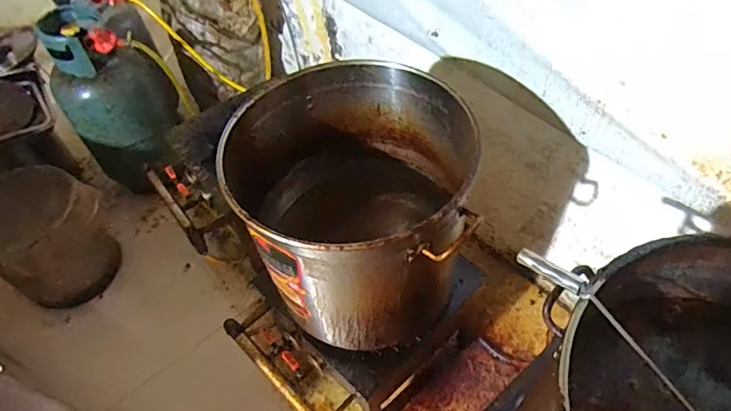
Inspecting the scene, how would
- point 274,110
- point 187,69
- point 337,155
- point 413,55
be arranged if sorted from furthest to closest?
1. point 187,69
2. point 413,55
3. point 337,155
4. point 274,110

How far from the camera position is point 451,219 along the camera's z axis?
80.8 cm

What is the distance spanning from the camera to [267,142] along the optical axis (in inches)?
41.73

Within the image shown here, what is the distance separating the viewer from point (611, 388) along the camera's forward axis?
67.4 centimetres

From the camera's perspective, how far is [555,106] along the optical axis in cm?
108.7

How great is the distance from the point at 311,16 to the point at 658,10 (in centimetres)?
118.4

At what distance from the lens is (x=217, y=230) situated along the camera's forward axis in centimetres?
161.6

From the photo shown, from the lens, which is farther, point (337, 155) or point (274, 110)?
point (337, 155)

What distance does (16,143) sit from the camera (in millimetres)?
1666

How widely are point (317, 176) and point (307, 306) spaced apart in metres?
0.354

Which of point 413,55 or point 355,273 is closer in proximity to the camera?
point 355,273

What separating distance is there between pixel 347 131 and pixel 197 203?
665 mm

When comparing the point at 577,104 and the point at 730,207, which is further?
the point at 577,104

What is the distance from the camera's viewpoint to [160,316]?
163.3cm

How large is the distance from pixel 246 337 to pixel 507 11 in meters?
0.983

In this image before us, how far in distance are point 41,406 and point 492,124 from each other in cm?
117.0

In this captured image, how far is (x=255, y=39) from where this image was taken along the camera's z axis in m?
1.977

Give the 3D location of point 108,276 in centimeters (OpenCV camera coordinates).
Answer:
(-86.1, 24.3, 168.7)

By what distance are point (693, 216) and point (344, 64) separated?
80.0cm

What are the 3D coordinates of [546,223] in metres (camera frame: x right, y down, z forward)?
(0.535, 0.056, 1.426)

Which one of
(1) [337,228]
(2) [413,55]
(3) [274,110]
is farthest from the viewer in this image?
(2) [413,55]

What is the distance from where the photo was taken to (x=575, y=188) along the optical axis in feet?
4.088

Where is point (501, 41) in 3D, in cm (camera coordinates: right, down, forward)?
(31.1, -36.8, 113.1)
